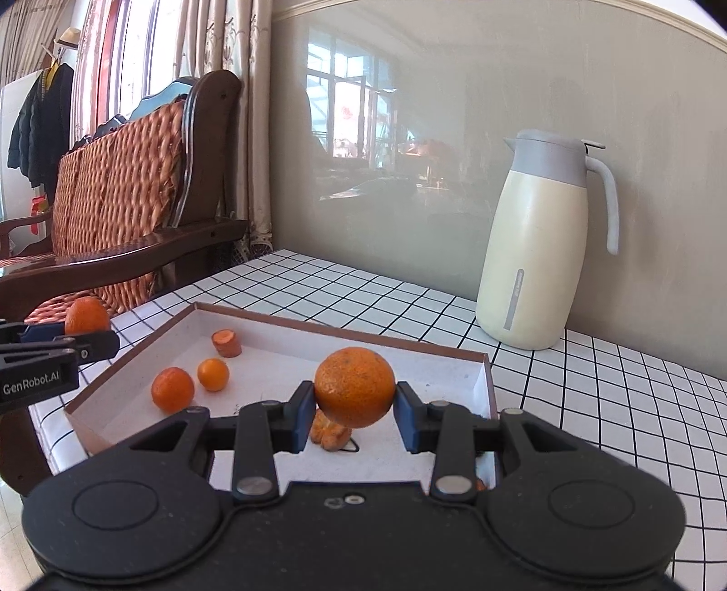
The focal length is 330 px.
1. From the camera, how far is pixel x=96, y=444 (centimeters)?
About 19 centimeters.
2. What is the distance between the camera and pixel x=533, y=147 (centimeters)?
The camera is 32 centimeters from pixel x=533, y=147.
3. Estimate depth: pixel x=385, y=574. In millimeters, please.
Pixel x=385, y=574 sits about 37 millimeters away.
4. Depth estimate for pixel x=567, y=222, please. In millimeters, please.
Estimated at 332 millimeters.
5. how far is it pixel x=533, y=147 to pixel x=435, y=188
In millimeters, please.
Approximately 228 millimeters.
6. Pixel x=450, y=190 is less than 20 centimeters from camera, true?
no
